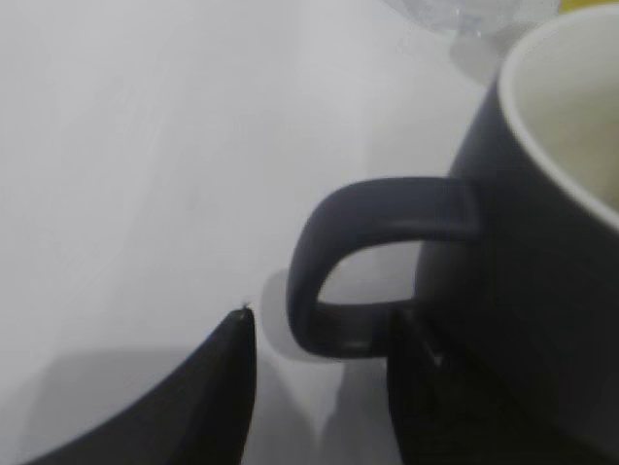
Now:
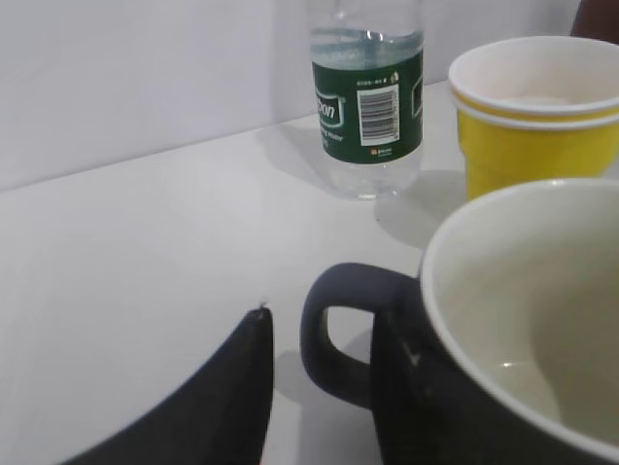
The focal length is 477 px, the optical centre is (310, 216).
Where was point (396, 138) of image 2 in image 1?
out of view
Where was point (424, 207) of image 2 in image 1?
[506, 53]
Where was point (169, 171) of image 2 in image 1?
out of view
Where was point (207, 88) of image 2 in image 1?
out of view
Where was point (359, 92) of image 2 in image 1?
out of view
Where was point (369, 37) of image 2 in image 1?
out of view
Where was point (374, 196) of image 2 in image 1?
[458, 34]
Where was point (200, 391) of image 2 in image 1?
on the gripper
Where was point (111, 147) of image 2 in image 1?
out of view
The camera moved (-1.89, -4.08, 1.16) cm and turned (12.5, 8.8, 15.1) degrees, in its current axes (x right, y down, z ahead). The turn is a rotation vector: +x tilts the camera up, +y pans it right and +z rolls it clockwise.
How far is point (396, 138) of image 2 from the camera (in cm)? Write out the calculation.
Match in image 1: out of view, so can't triangulate
Depth by eye ≈ 25.2 cm
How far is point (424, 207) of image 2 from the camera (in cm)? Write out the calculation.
Match in image 1: (506, 53)
Lens distortion: small
With the camera's turn undone = (506, 53) rotated by (-12.5, -8.8, -15.1) degrees = (386, 135)
Shift in y = 135 - 207 = -72 px
Pixels from centre = 135 - 216 = -81 px
Depth = (focal length · move down - pixels from centre · move ahead) / shift = (477 · (-4.08) - (-81) · 1.16) / (-72) = (-1946.16 - (-93.96)) / (-72) = -1852.2 / (-72) = 25.7 cm
